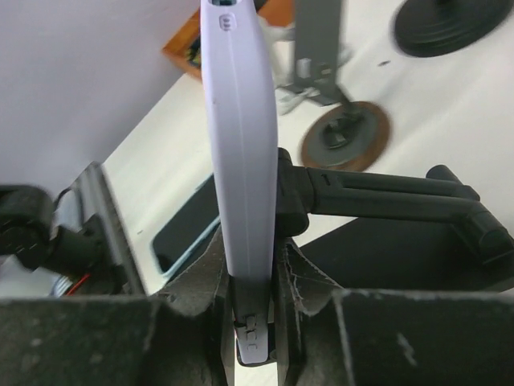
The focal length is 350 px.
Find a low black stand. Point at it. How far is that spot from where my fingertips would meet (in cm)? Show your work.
Where the fingertips would meet: pixel (257, 233), depth ≈ 15.0 cm
Low black stand: pixel (441, 26), depth ≈ 32.4 cm
Ahead = object depth - fingertip depth = 32.4 - 15.0 = 17.4 cm
Right of the fingertips ≈ 17.2 cm
Down from the fingertips ≈ -17.5 cm
Distance = √(ahead² + right² + down²) = √(17.4² + 17.2² + (-17.5)²) = 30.1 cm
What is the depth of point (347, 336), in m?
0.033
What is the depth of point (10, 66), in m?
0.604
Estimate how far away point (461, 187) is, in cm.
16.3
